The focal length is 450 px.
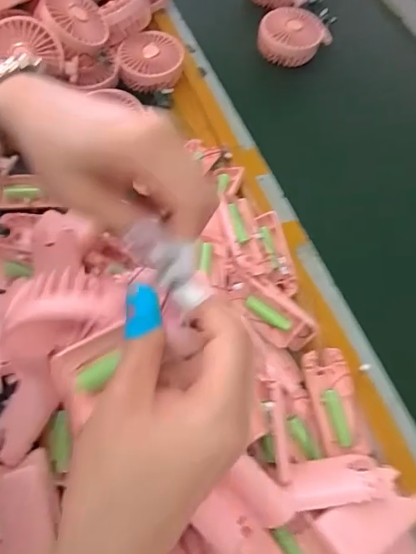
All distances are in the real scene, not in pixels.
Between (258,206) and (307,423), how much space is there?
0.765 ft

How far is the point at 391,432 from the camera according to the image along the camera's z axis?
44.5 cm

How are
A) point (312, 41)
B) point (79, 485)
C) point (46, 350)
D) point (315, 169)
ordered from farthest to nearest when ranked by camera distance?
point (315, 169)
point (312, 41)
point (46, 350)
point (79, 485)

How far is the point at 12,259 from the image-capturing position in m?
0.45

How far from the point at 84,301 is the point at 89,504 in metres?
0.11

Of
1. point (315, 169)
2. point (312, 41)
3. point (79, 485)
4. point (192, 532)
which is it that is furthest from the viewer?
point (315, 169)

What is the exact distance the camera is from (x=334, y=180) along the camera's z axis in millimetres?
755

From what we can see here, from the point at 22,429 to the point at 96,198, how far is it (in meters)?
0.26

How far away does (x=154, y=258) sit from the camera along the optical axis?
9.43 inches

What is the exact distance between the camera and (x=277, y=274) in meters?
0.50

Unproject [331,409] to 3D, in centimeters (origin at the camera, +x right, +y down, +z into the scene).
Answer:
(11.1, 11.8, 44.8)

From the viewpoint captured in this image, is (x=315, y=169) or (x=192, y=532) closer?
(x=192, y=532)

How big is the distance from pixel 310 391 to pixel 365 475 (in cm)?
8.0

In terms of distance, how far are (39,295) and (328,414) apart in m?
0.29

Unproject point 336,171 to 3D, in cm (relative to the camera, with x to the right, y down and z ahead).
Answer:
(21.2, -17.9, 75.4)

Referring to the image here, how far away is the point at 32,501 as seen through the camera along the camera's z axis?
1.231ft

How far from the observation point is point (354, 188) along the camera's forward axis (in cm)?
74.6

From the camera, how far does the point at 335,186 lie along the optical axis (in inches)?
29.79

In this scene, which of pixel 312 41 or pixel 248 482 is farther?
pixel 312 41

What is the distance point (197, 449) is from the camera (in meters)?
0.19

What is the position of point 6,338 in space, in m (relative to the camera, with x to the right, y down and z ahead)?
(-0.133, 0.039, 0.296)

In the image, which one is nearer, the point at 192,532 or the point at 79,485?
the point at 79,485

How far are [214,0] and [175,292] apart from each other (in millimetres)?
871
